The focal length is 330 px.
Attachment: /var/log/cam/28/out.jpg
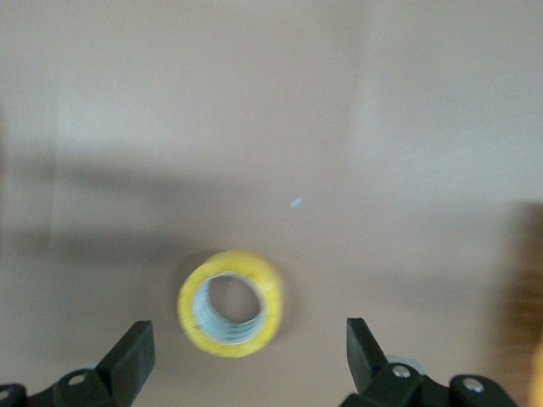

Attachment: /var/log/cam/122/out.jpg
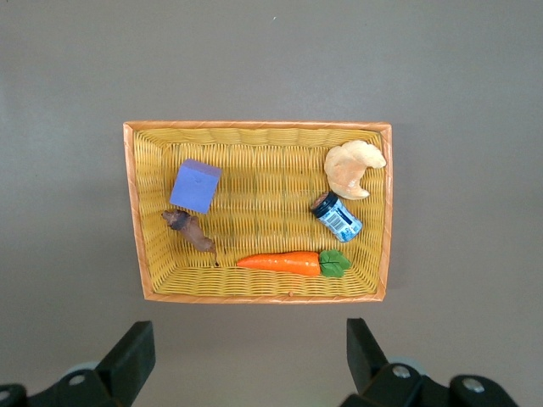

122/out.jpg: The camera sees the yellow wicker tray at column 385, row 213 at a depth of 0.508 metres.
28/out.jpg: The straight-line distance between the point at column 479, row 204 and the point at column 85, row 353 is 0.524 metres.
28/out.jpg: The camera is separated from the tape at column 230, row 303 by 0.405 metres.
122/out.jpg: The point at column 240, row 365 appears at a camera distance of 0.627 metres.
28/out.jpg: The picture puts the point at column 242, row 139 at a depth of 0.389 metres.
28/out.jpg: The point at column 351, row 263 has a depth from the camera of 0.390 metres.
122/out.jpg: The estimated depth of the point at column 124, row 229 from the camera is 0.574 metres.
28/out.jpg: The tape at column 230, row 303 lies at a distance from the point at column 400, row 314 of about 0.206 metres.
